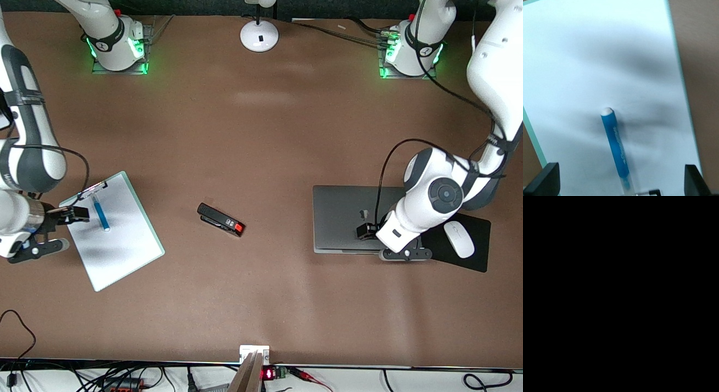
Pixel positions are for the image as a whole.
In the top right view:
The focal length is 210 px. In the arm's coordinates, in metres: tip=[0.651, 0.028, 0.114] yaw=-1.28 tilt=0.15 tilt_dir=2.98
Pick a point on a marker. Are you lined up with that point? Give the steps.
Marker: at (614, 146)
Where the gripper would land: (634, 115)
Offset right in the picture: about -0.025 m
Offset up in the picture: about -0.038 m
Picture right, in the arm's axes = (cos(yaw), sin(yaw)) = (cos(-1.28), sin(-1.28)) = (0.287, -0.958)
Picture up, in the arm's axes = (-sin(yaw), cos(yaw)) = (0.958, 0.287)
Move = offset right * picture right + offset up * picture up = -0.025 * (0.287, -0.958) + (-0.038) * (0.958, 0.287) = (-0.044, 0.013) m
New position = tip + move = (0.651, 0.028) + (-0.044, 0.013) = (0.607, 0.041) m
Distance to move = sqrt((-0.044)^2 + 0.013^2) = 0.046 m
Lined up (within 0.02 m)? 0.046 >= 0.02, so no
